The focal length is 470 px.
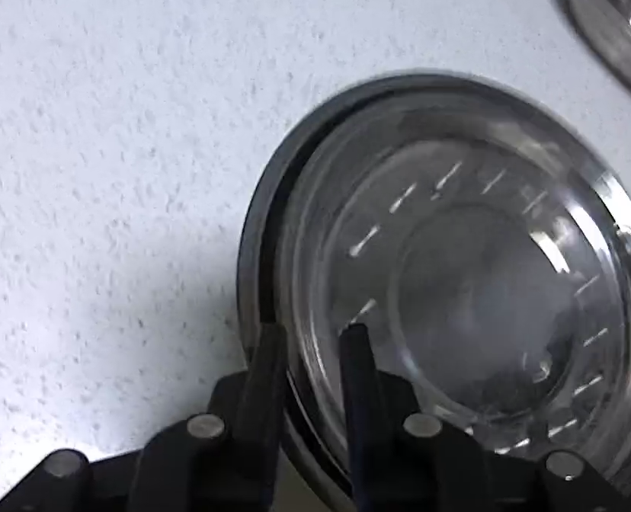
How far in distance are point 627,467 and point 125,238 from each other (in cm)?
20.7

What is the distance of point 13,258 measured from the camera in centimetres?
14.1

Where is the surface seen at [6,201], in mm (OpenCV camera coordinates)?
(-116, -18, 147)

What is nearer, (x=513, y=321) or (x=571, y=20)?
(x=513, y=321)

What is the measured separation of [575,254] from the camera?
182mm

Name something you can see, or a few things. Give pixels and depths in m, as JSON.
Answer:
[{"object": "large steel plate", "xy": [474, 288], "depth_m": 0.167}]

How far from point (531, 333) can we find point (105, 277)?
0.159 metres

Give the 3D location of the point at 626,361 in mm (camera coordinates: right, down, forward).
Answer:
(130, 48, 162)

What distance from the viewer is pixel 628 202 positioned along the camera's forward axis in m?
0.184

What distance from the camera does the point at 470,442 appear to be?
0.076m

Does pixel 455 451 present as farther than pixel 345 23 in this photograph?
No

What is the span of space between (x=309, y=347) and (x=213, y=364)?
0.039 meters

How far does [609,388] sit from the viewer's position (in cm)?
15.7

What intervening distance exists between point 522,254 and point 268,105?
0.122 m

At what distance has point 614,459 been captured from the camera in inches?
5.49

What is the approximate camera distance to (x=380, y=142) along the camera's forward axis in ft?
0.522

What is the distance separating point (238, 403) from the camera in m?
0.090

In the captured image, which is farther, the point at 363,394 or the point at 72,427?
the point at 72,427
